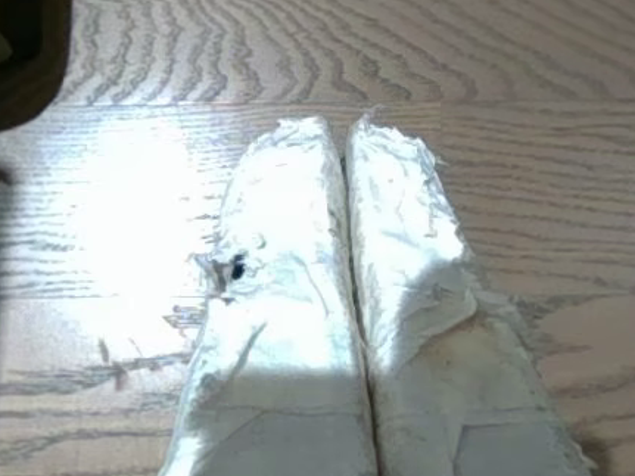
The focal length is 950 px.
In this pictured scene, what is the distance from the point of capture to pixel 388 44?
0.660 metres

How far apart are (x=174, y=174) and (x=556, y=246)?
10.30 inches

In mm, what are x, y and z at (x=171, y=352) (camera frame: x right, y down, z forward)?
(-99, 77, 634)

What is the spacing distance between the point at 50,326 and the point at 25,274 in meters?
0.039

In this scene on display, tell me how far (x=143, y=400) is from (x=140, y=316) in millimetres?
56

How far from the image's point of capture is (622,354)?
2.079 ft

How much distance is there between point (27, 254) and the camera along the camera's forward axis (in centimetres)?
63.9

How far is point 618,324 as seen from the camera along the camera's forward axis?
2.087ft

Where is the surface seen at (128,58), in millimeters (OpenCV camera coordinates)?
(-133, -127, 655)

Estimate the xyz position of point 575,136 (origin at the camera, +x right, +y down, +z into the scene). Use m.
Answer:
(0.173, -0.070, 0.652)

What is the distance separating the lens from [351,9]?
662 mm

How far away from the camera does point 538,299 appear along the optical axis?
0.637 meters

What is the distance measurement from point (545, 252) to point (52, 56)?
0.365 metres

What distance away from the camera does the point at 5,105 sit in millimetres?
649

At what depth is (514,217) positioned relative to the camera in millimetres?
645

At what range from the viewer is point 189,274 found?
638mm
